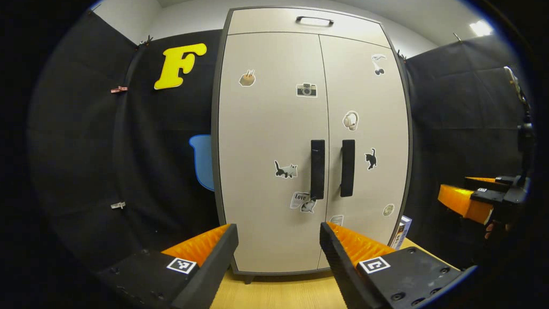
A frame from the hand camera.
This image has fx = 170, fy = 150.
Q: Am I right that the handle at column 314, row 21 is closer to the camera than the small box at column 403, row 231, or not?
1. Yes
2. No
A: 1. Yes
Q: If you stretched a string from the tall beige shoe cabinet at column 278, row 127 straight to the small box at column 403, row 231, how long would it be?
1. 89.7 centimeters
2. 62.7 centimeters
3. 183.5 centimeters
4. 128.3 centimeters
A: 2. 62.7 centimeters
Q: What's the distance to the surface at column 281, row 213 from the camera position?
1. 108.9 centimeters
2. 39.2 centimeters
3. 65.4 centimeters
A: 2. 39.2 centimeters
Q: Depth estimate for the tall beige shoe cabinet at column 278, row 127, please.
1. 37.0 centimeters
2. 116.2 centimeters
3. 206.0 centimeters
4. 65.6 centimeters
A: 1. 37.0 centimeters
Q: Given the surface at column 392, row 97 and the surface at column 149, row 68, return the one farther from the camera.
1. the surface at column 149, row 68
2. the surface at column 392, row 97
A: 1. the surface at column 149, row 68
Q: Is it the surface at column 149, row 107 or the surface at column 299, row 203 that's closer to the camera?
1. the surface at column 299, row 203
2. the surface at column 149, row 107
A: 1. the surface at column 299, row 203
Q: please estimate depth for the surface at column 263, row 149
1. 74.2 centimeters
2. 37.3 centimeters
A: 2. 37.3 centimeters
